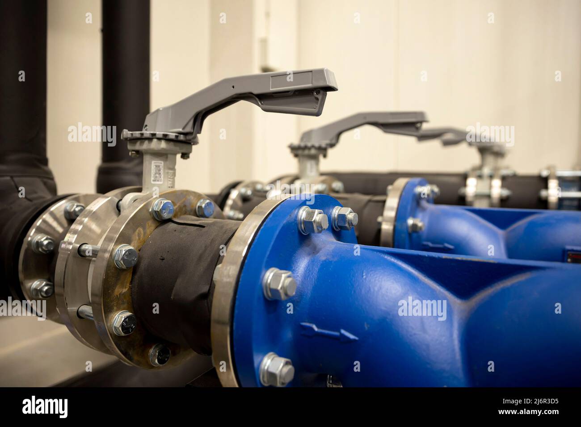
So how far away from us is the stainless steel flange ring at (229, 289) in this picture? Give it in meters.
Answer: 0.544 meters
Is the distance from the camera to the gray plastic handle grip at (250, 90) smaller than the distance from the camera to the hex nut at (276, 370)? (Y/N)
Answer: N
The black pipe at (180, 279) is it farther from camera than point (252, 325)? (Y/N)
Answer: Y
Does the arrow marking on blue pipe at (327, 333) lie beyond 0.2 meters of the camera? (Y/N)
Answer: Y
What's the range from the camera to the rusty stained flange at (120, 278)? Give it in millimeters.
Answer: 661 millimeters
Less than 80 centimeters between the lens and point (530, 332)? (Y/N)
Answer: Y
